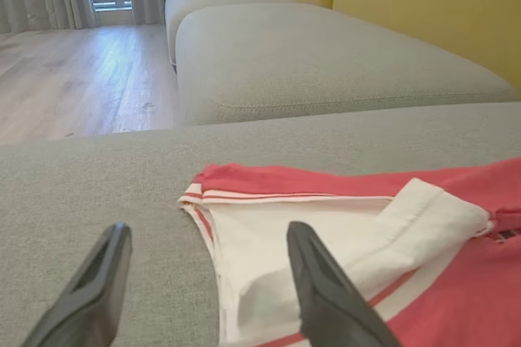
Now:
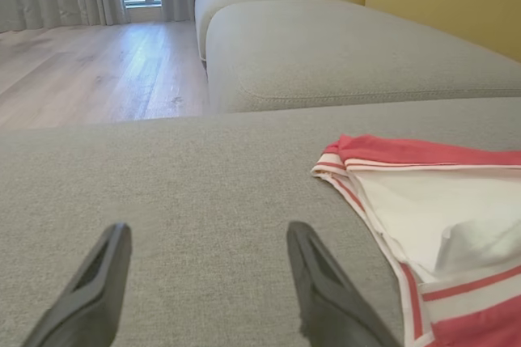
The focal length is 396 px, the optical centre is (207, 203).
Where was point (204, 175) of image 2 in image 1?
[159, 200]
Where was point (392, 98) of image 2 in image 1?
[359, 105]
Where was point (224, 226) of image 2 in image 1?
[177, 260]
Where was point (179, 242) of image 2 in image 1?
[127, 279]
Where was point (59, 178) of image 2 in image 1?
[4, 206]
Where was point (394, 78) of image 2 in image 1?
[360, 84]
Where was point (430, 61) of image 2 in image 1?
[395, 67]
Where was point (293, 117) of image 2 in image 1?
[255, 131]
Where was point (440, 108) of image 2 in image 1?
[404, 119]
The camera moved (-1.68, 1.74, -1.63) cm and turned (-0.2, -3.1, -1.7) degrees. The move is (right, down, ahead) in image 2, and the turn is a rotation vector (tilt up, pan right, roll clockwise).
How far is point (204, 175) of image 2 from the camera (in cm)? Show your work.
In image 1: (159, 200)
Lens distortion: small
Without the rotation = (159, 200) rotated by (0.2, 3.1, 1.7) degrees = (181, 198)
Shift in x = 181 − 204 = -23 px
Pixels from centre = 181 − 207 = -26 px
Depth = (focal length × move right − pixels from centre × move ahead) / shift = (396 × (-1.68) − (-26) × (-1.63)) / (-23) = (-665.28 − 42.38) / (-23) = -707.66 / (-23) = 30.8 cm
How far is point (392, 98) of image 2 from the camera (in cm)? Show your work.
In image 1: (359, 105)
Lens distortion: small
Without the rotation = (359, 105) rotated by (0.2, 3.1, 1.7) degrees = (387, 106)
Shift in y = 106 − 98 = 8 px, too small to triangulate
Depth ≈ 61.5 cm
